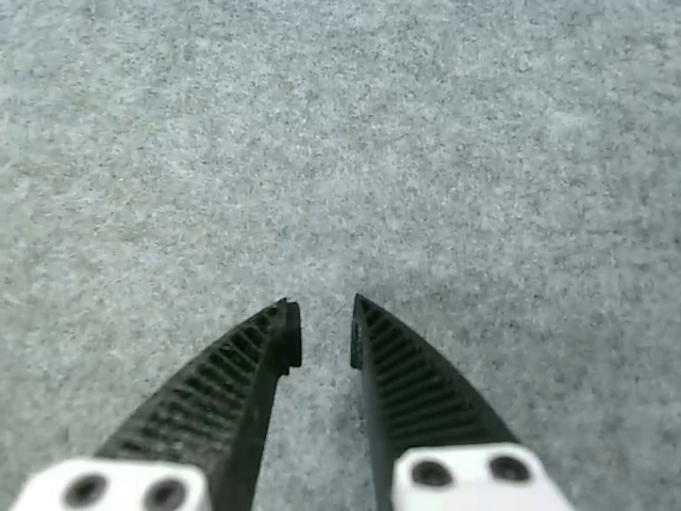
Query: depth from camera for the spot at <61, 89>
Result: 19.1 centimetres.
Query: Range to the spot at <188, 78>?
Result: 18.5 centimetres.
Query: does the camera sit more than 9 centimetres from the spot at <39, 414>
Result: Yes.
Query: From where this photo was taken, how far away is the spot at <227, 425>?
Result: 8.8 centimetres.
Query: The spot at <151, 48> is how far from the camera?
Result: 19.1 centimetres.
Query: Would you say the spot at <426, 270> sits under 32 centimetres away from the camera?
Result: Yes.
